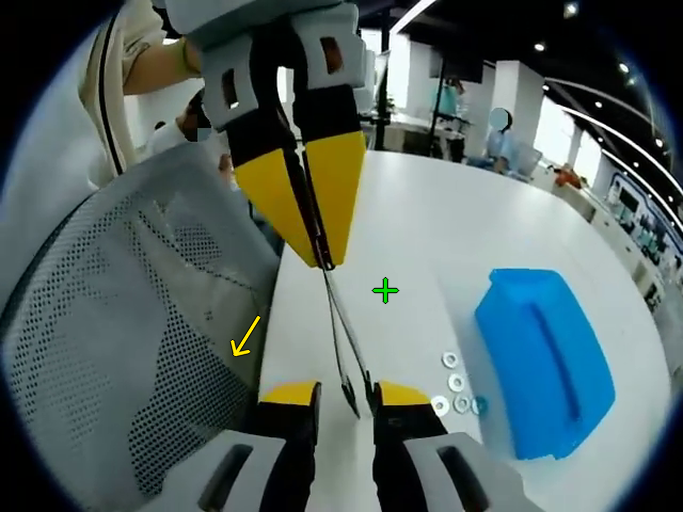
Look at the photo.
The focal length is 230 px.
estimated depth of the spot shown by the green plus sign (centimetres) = 21.6
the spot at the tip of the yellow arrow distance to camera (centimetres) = 16.3
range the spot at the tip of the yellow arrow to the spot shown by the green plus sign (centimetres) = 14.9
